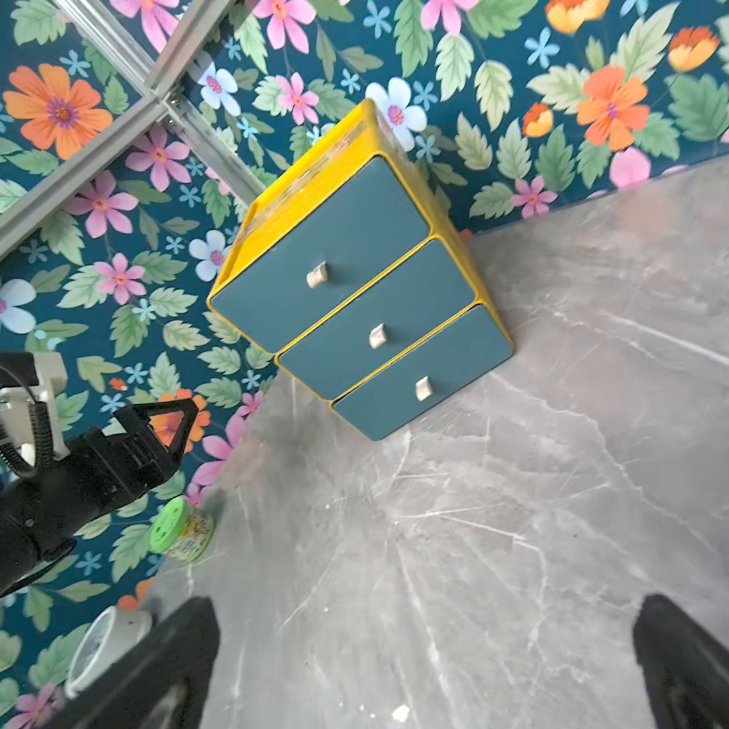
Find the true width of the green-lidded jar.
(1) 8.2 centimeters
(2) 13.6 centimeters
1
